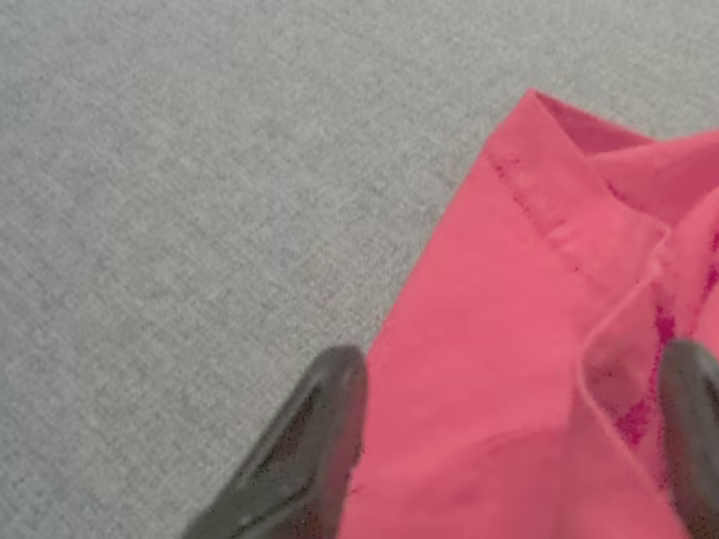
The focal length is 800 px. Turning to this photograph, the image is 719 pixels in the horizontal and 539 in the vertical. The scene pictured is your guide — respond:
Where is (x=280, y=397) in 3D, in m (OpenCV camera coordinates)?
(-0.015, 0.026, 0.166)

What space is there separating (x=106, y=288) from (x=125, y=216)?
0.071 ft

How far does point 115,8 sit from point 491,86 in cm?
11.5

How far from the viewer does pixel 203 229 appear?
0.197 metres

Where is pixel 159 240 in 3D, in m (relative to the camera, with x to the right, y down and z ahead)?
(-0.045, -0.006, 0.196)

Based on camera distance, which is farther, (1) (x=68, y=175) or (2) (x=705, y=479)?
(1) (x=68, y=175)

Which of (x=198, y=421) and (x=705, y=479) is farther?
(x=198, y=421)

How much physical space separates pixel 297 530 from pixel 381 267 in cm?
10.5

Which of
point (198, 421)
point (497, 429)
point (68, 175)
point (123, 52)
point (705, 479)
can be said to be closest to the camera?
point (705, 479)

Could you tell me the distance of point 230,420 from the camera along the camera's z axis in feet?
0.541

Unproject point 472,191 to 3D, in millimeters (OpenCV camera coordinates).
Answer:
(27, -18, 188)

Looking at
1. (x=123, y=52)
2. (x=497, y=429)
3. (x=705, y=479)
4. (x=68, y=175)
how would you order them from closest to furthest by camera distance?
(x=705, y=479) < (x=497, y=429) < (x=68, y=175) < (x=123, y=52)

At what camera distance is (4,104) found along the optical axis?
0.754 feet

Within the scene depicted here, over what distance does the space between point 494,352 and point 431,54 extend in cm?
11.5

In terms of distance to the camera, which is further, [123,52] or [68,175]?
[123,52]

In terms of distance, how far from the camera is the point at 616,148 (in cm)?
18.6

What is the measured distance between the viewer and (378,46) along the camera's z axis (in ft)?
0.786

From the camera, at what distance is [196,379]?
171 mm

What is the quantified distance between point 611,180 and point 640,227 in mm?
18

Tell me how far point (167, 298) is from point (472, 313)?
68 millimetres

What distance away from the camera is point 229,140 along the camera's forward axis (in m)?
0.215

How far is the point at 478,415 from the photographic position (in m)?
0.142

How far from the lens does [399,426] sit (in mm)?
145
